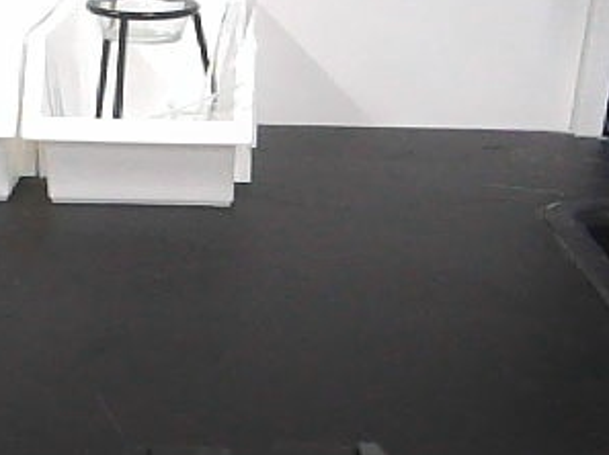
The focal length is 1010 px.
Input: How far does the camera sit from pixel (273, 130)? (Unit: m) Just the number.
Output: 0.926
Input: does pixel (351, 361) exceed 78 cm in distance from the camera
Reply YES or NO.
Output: NO.
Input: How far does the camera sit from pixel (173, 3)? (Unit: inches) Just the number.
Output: 28.7
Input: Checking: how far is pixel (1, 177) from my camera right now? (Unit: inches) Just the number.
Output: 27.9
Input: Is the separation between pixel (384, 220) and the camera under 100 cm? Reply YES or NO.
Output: YES.
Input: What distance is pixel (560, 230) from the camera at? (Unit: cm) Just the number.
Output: 72.8
